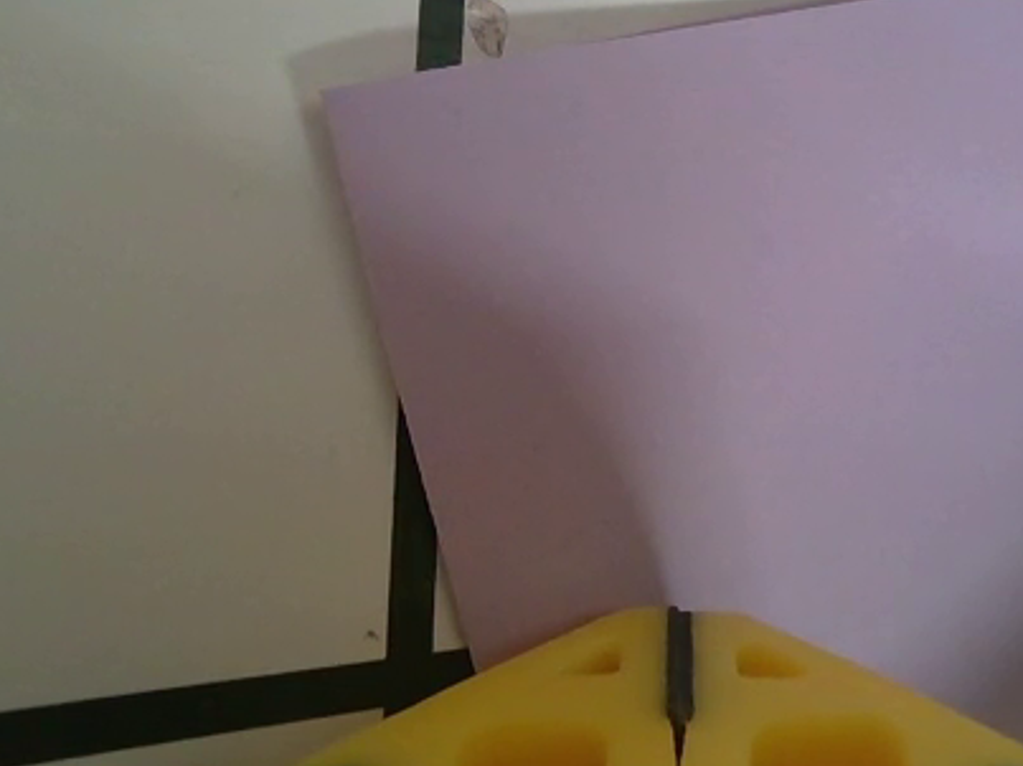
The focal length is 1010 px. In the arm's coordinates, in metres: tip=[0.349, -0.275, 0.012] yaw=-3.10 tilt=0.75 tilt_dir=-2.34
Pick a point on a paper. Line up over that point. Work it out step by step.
Paper: at (757, 331)
Spot straight below the gripper: (660, 653)
Error right in the image ≈ 0.011 m
Error up in the image ≈ 0.032 m
Image right, in the arm's axes = (cos(yaw), sin(yaw)) = (cos(-3.10), sin(-3.10)) = (-0.999, -0.042)
Image up, in the arm's axes = (-sin(yaw), cos(yaw)) = (0.042, -0.999)
Move = error right × image right + error up × image up = 0.011 × (-0.999, -0.042) + 0.032 × (0.042, -0.999) = (-0.010, -0.032) m
Goal = tip + move = (0.349, -0.275) + (-0.010, -0.032) = (0.339, -0.307) m
Distance to move = √((-0.010)² + (-0.032)²) = 0.034 m
Lined up to begin with (within 0.02 m)? 0.034 ≥ 0.02, so no
